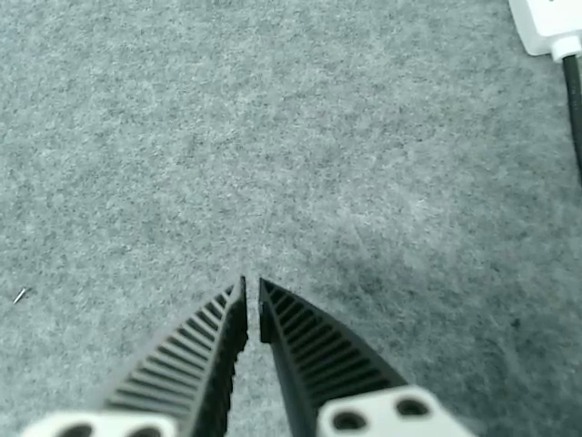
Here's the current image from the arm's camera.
**Question:** From the viewpoint of this shot, is the surface at (456, 245) under 10 inches away? Write 1 for yes and 0 for no.
**Answer:** 1

**Question:** From the viewpoint of this shot, is the surface at (198, 335) under 7.7 inches away? Write 1 for yes and 0 for no.
**Answer:** 1

**Question:** From the viewpoint of this shot, is the surface at (506, 36) under 10 inches away? Write 1 for yes and 0 for no.
**Answer:** 1

